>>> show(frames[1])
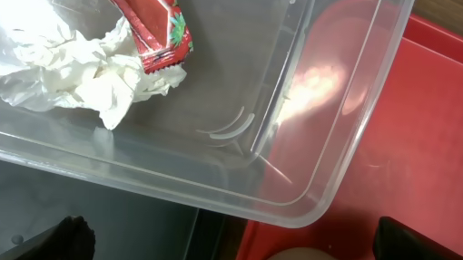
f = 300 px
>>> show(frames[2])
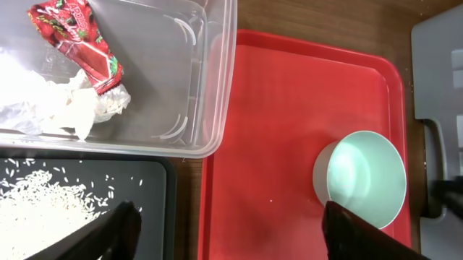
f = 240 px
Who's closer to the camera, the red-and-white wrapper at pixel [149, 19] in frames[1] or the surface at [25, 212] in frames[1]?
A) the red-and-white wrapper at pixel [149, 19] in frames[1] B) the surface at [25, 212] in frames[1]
A)
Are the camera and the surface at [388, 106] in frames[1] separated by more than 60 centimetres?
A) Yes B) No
B)
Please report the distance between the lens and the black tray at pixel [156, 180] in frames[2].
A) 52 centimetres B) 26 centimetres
B)
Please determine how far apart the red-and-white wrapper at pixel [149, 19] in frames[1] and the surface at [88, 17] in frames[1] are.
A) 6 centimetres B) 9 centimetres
A)
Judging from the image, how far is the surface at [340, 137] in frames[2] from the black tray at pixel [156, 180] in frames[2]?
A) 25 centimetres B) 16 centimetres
A)
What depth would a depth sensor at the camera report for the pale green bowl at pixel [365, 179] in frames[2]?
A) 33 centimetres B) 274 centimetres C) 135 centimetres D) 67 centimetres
A)
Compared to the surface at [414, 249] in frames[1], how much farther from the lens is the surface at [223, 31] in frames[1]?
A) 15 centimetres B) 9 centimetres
A)
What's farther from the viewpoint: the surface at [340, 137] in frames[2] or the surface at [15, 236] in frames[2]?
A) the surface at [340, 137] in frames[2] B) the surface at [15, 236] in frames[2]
A)
